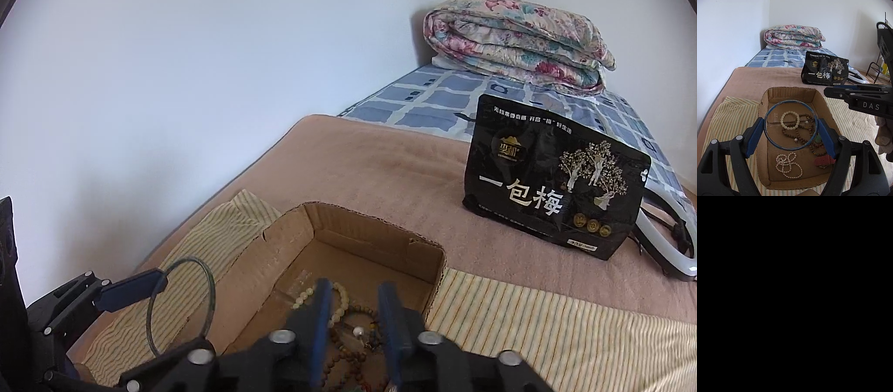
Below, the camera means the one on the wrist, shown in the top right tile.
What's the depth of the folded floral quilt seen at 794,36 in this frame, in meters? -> Approximately 0.911 meters.
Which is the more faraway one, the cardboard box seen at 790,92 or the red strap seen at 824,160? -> Farther: the cardboard box
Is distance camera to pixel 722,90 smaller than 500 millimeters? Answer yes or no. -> yes
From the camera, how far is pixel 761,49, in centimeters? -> Its depth is about 98.9 centimeters.
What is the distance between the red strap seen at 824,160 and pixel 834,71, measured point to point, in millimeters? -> ~389 millimeters
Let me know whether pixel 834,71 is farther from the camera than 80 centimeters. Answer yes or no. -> no
